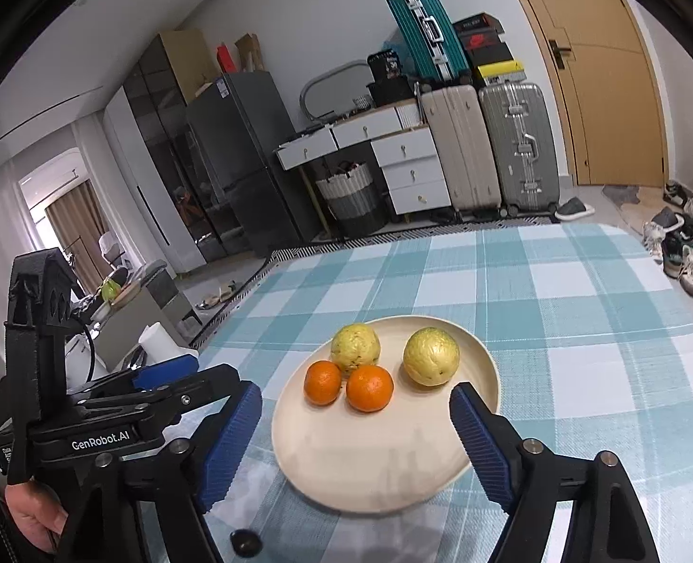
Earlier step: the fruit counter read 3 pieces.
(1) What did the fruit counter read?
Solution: It read 3 pieces.
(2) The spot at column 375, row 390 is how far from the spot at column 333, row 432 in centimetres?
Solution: Around 5.5 centimeters
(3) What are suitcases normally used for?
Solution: Carrying belongings when travelling
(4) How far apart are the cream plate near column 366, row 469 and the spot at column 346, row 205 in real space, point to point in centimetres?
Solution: Around 183.0 centimeters
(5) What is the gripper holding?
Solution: The gripper isn't holding anything.
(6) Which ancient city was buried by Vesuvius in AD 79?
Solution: Pompeii was buried by the eruption.
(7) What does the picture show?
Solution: A gripper reaches over a checked tablecloth towards a cream plate with orange and yellow-green fruit, in a room with suitcases and drawers behind.
